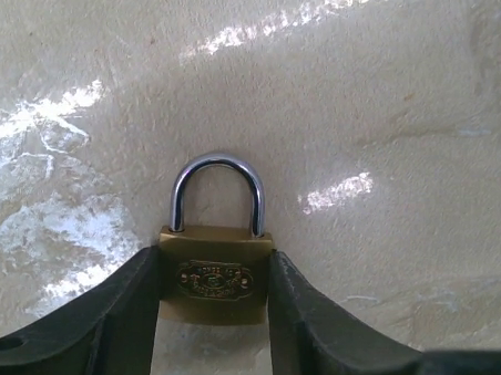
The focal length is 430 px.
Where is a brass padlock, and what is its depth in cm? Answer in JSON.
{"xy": [216, 266], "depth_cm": 14.2}
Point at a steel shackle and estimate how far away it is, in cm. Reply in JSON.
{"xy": [212, 158], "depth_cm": 14.2}
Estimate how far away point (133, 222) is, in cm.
14.8
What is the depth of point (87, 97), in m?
0.138
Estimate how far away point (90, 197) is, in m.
0.146
